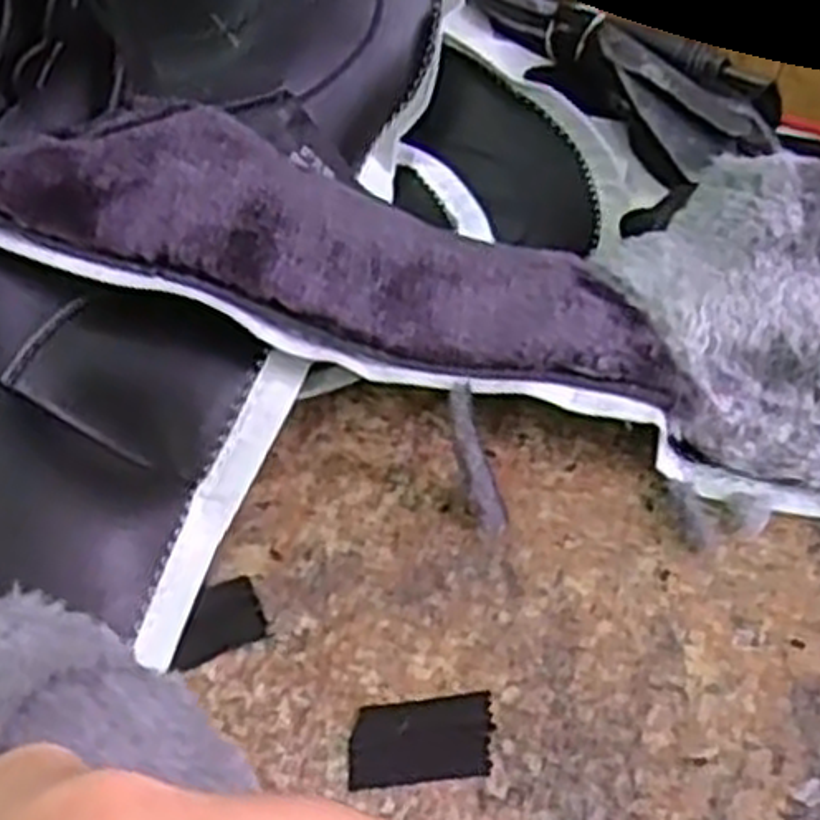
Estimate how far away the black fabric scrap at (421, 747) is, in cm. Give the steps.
Endpoints: (348, 746), (494, 728)
Physical size: about 4.7 cm
Size in the image = sqrt((494 - 348)^2 + (746 - 728)^2) = 147 px
Focal length: about 1180 px
Depth = focal length * physical size / size in the image = 1180 * 4.7 / 147 = 37.7 cm
